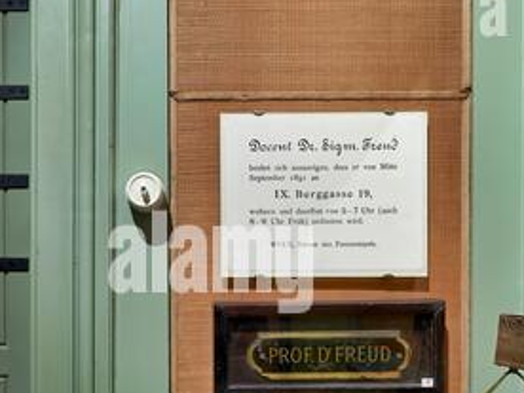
### Can the hand, opened 81 millimetres, get around the white paper notice at pixel column 323, row 194? Yes or no?
no

### Between the brass nameplate at pixel column 331, row 352 and the white paper notice at pixel column 323, row 194, what's the distance?
about 150 millimetres

